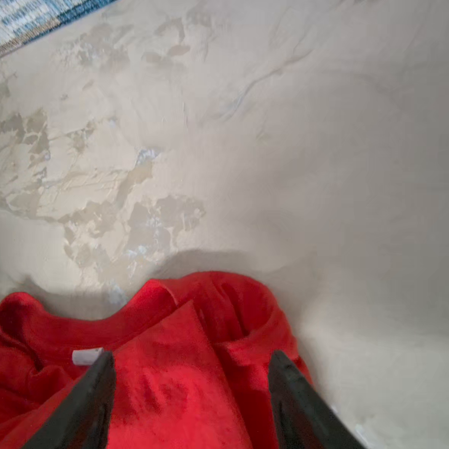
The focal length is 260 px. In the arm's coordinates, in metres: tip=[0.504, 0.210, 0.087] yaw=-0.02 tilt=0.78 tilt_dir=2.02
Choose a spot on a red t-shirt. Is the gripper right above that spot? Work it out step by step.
Red t-shirt: at (198, 330)
Spot straight below the gripper: (219, 349)
Offset right in the image ≈ -0.010 m
Offset up in the image ≈ 0.008 m
Image right, in the arm's axes = (cos(yaw), sin(yaw)) = (cos(-0.02), sin(-0.02)) = (1.000, -0.020)
Image up, in the arm's axes = (-sin(yaw), cos(yaw)) = (0.020, 1.000)
Move = offset right * image right + offset up * image up = -0.010 * (1.000, -0.020) + 0.008 * (0.020, 1.000) = (-0.010, 0.008) m
New position = tip + move = (0.504, 0.210) + (-0.010, 0.008) = (0.494, 0.218) m
Length of the move = sqrt((-0.010)^2 + 0.008^2) = 0.013 m
Lined up (within 0.02 m)? 0.013 < 0.02, so yes
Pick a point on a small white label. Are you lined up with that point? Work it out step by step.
Small white label: at (84, 357)
Spot straight below the gripper: (219, 349)
Offset right in the image ≈ -0.109 m
Offset up in the image ≈ -0.019 m
Image right, in the arm's axes = (cos(yaw), sin(yaw)) = (cos(-0.02), sin(-0.02)) = (1.000, -0.020)
Image up, in the arm's axes = (-sin(yaw), cos(yaw)) = (0.020, 1.000)
Move = offset right * image right + offset up * image up = -0.109 * (1.000, -0.020) + (-0.019) * (0.020, 1.000) = (-0.109, -0.017) m
New position = tip + move = (0.504, 0.210) + (-0.109, -0.017) = (0.395, 0.193) m
Length of the move = sqrt((-0.109)^2 + (-0.017)^2) = 0.110 m
Lined up (within 0.02 m)? 0.110 >= 0.02, so no
